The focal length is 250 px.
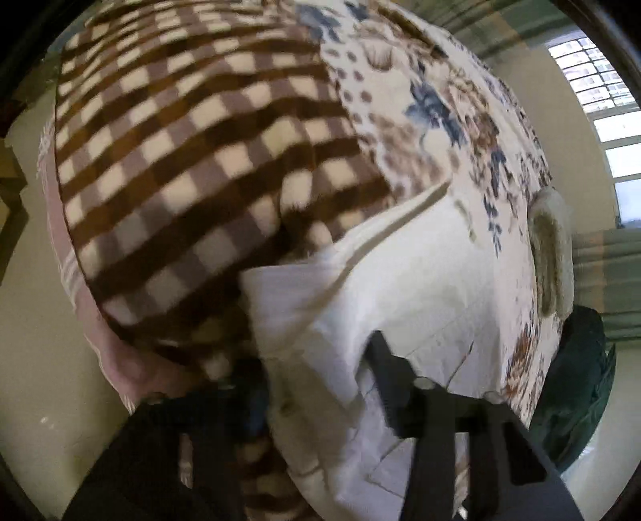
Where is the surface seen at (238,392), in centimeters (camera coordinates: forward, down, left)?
(7.4, 4.2, 2.9)

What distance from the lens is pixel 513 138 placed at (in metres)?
0.41

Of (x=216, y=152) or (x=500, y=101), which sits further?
(x=500, y=101)

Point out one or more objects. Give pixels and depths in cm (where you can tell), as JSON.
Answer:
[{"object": "white pants", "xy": [381, 288], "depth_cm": 12.2}, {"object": "fuzzy slipper", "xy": [551, 257]}, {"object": "bright window", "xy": [604, 99]}, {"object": "brown checked blanket", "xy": [179, 160], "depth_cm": 8.2}, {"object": "flowery blanket", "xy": [461, 120], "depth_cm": 21.5}]

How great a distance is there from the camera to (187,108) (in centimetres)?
8.1

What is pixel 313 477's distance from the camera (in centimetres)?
9.3

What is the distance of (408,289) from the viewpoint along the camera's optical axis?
132mm

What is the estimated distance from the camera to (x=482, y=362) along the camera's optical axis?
181 millimetres

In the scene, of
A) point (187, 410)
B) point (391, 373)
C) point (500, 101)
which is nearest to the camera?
point (187, 410)

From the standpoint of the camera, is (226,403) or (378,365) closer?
(226,403)

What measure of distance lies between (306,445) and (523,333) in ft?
1.29

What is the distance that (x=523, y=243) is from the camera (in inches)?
11.92

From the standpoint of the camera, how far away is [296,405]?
94 millimetres

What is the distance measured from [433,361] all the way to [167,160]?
7.25 inches

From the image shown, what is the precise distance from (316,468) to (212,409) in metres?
0.07

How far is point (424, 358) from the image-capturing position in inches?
5.48

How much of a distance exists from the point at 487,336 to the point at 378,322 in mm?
141

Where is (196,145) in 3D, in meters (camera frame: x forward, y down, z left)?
(0.085, -0.054, 0.054)
